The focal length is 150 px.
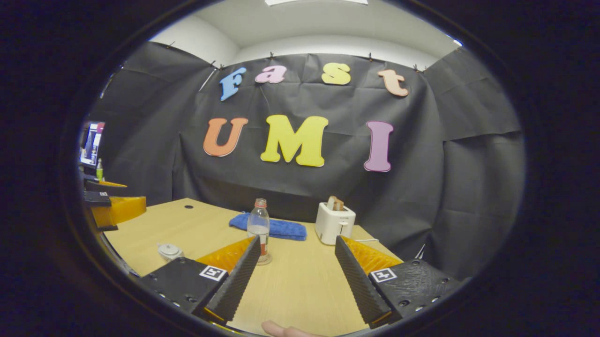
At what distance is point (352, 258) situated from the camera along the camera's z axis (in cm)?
9.5

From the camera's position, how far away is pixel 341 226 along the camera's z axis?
53.4cm

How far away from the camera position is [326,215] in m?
0.57

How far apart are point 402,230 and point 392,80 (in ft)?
3.48

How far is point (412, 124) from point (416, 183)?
380 mm

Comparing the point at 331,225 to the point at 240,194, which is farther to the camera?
the point at 240,194

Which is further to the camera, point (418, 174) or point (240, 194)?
point (240, 194)

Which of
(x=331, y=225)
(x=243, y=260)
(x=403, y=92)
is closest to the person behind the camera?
(x=243, y=260)

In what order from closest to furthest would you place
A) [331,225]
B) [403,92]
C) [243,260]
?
1. [243,260]
2. [331,225]
3. [403,92]

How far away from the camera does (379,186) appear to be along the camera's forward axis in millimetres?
725

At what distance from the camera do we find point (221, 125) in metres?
0.89

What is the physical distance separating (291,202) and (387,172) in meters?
0.55

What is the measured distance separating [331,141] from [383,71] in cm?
74.6

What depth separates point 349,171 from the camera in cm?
75.3

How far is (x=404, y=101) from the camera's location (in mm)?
650

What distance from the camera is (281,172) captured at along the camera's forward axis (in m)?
0.80

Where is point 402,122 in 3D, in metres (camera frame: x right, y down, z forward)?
(0.573, -0.318, 0.667)

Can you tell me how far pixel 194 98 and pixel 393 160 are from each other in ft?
5.29

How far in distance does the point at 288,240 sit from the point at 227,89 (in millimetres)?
1267

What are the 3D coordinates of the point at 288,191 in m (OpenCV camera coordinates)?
(-0.074, 0.118, 0.789)

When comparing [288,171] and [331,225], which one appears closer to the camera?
[331,225]

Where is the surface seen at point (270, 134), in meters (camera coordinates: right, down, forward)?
(-0.180, -0.245, 0.824)

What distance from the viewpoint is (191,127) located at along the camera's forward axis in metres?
0.90
